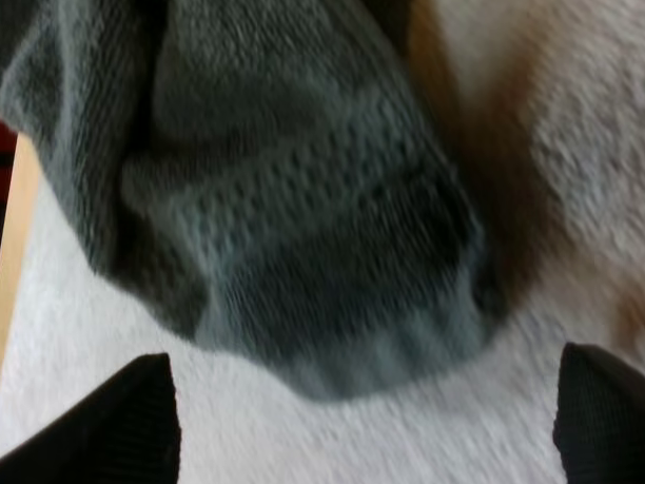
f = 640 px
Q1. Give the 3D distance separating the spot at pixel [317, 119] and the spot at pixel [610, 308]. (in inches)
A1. 3.1 in

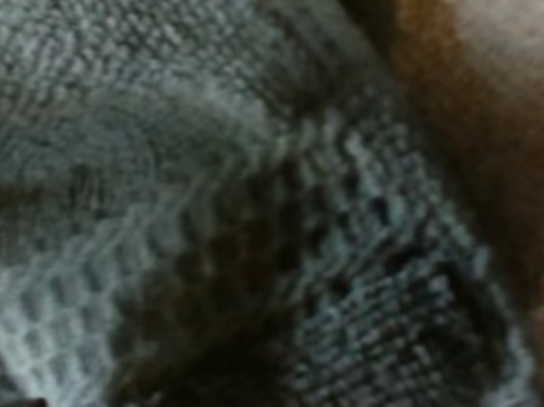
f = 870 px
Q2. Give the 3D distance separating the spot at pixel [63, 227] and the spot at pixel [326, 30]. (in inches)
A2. 1.8 in

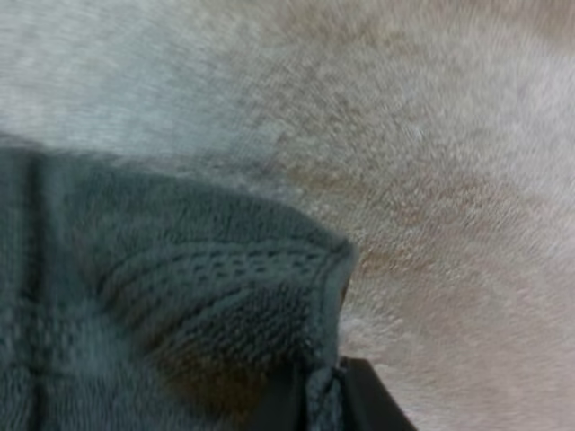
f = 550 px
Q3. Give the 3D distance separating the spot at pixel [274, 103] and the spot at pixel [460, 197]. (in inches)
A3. 4.0 in

